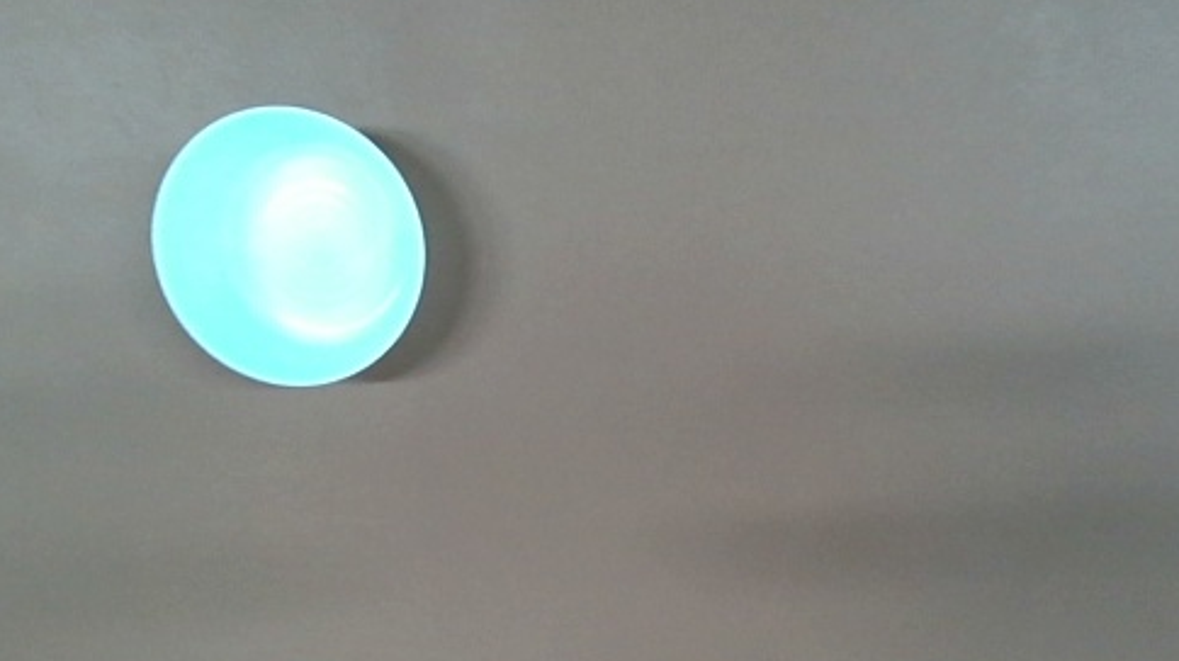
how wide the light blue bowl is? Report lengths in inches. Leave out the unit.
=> 4.7
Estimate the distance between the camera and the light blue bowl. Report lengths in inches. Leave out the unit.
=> 17.4
